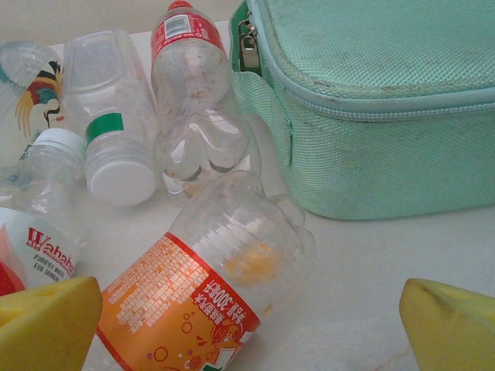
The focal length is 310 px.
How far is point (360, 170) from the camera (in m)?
0.149
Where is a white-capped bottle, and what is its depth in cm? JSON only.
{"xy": [115, 147], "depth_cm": 18.0}
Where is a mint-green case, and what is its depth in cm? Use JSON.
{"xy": [371, 116], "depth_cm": 12.1}
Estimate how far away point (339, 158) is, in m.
0.146
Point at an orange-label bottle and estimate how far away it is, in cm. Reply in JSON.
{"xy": [209, 294], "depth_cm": 11.1}
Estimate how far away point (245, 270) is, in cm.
11.7
